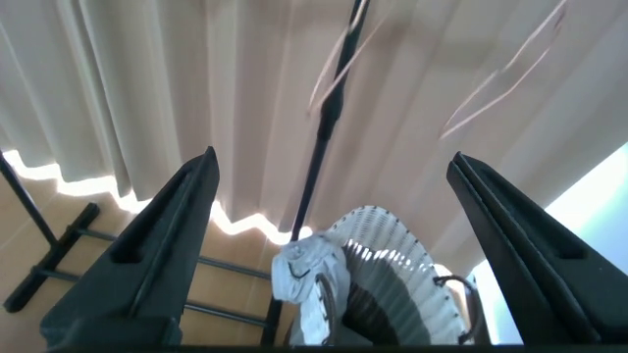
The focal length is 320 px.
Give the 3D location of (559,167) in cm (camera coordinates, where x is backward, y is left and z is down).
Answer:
(-87.3, -68.4, -3.0)

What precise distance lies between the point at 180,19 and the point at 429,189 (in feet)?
2.976

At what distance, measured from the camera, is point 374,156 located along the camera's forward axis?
3.308ft

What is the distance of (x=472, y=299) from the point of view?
3.954 feet

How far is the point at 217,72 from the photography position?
2.658 ft

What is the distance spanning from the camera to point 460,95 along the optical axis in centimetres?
84.1

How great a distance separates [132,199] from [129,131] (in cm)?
31.2

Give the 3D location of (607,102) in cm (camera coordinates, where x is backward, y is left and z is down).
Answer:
(-74.9, -70.2, -17.9)

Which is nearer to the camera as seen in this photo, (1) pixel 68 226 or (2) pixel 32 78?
(2) pixel 32 78

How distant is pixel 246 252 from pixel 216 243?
0.356ft

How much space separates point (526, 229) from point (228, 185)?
1.061 m

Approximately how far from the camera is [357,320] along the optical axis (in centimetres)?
104.5

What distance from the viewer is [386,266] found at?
0.888 meters

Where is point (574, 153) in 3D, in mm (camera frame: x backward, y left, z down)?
(-837, -695, -65)

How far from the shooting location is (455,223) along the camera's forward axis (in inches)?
47.44

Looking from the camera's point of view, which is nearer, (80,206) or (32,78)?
(32,78)

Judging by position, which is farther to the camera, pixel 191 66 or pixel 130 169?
pixel 130 169

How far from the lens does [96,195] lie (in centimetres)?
111.0

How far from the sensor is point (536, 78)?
0.790 meters

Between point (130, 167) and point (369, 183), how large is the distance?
2.608 feet

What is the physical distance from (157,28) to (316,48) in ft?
1.177
